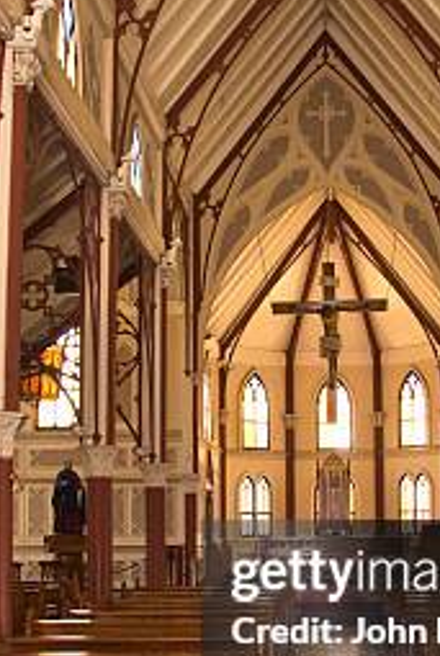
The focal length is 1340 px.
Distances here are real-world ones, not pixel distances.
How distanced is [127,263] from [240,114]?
4554 millimetres

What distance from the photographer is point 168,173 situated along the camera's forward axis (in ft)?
92.3

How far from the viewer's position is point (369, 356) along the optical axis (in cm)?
4698

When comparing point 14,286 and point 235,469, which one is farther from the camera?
point 235,469

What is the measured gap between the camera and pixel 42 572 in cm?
3057

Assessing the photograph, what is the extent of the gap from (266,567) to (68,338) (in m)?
15.2

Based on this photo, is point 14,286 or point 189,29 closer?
point 14,286

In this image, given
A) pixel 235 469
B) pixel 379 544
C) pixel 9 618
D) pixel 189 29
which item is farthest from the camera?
pixel 235 469

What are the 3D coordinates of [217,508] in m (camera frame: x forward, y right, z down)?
(45.04, -0.07, 6.05)

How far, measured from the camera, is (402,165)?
3461 centimetres

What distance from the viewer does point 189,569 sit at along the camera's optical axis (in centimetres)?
3246

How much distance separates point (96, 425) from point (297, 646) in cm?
504

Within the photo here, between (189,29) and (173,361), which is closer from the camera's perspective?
(189,29)

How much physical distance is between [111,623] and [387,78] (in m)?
20.4

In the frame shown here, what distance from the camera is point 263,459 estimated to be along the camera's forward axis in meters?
47.0

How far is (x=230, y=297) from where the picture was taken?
147 ft

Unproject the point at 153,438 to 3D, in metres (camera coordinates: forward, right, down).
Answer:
(27.35, -1.35, 2.25)

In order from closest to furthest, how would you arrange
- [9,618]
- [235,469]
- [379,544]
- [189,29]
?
[9,618], [189,29], [379,544], [235,469]

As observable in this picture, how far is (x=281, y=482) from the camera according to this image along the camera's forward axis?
153 ft

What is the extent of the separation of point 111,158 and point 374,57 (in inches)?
481

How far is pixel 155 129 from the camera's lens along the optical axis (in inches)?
1044

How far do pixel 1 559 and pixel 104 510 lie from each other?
7.00 meters

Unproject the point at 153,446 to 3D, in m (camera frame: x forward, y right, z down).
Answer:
(27.48, -1.36, 2.42)
